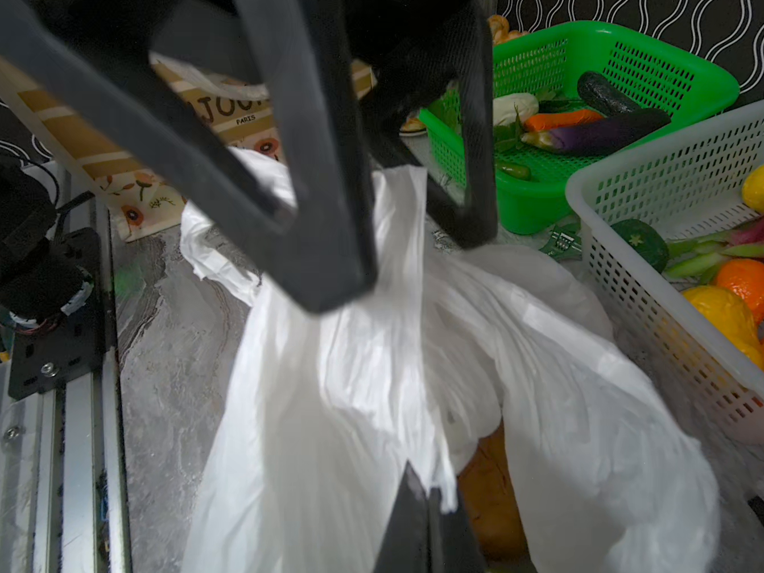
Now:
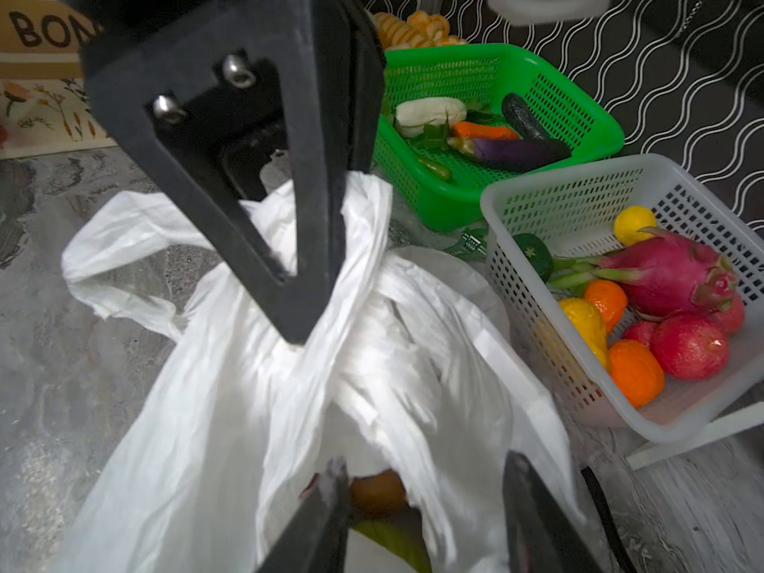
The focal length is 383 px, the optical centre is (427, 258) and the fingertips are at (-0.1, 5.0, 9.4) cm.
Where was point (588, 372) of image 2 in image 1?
[737, 375]
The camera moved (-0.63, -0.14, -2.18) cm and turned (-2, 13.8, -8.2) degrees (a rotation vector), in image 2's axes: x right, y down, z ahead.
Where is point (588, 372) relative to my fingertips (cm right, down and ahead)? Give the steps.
Same point in image 1: (737, 375)
Lens distortion: small
With the camera's turn undone = (737, 375) rotated by (2, -13.8, 8.2) degrees = (590, 376)
Parallax in y = 376 - 372 = 4 px, too small to triangulate
Estimated depth ≈ 29.7 cm
Right of the camera ≈ 12.6 cm
Down from the camera ≈ 8.3 cm
Offset = (right, down, depth) - fingertips = (12.6, 8.3, 29.7) - (-0.1, 5.0, 9.4) = (12.7, 3.3, 20.3) cm
Would the fingertips close on that exact spot? no
